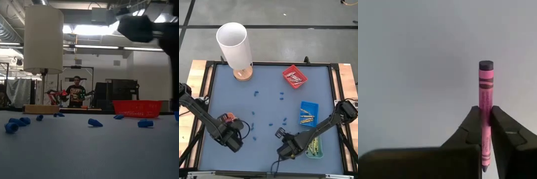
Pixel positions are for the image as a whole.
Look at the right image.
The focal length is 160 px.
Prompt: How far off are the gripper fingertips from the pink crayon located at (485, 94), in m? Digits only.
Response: 0.020

